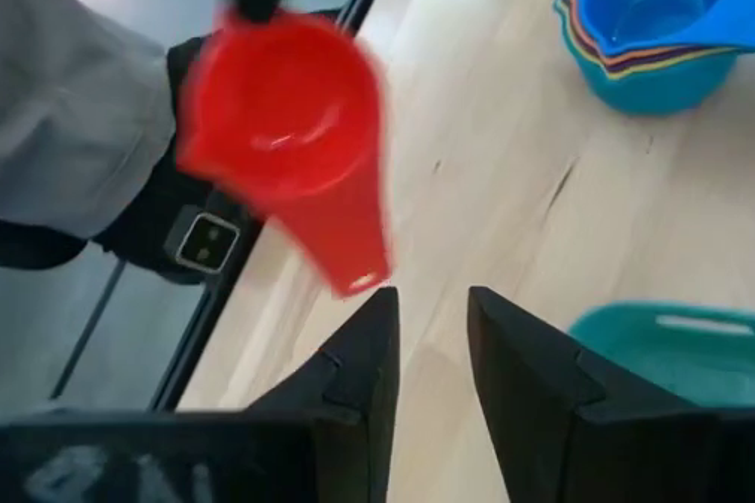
Prompt: What lateral direction in this image must the teal basket at (730, 358) travel to become aligned with the gripper?
Response: left

Prompt: Vertically in the frame, which direction is the red measuring cup at (282, 97) from the teal basket at (730, 358): down or up?
Response: up

Prompt: Determine if the teal basket at (730, 358) sits right or left of the red measuring cup at (282, 97) in the picture.
Response: right

